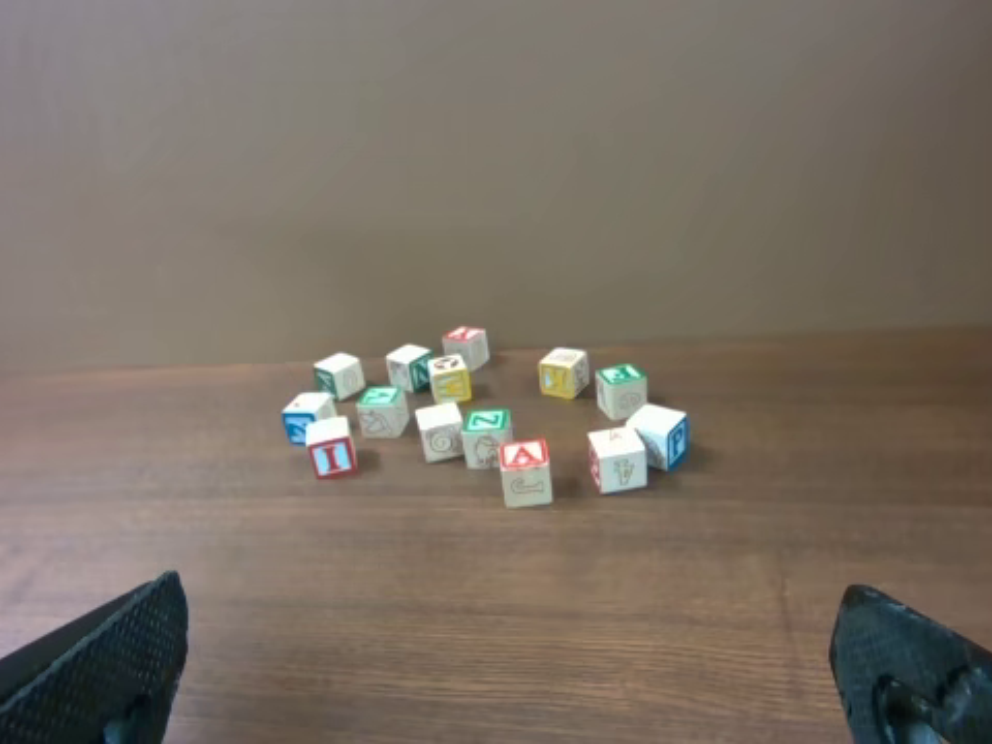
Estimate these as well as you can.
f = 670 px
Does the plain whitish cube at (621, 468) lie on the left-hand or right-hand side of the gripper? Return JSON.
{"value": "right"}
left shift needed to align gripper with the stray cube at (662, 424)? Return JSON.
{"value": false}
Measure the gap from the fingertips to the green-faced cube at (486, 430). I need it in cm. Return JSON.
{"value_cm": 36}
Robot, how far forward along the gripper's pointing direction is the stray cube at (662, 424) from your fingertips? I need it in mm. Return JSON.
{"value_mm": 311}
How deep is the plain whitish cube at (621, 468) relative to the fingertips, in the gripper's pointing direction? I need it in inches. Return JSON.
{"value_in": 11}
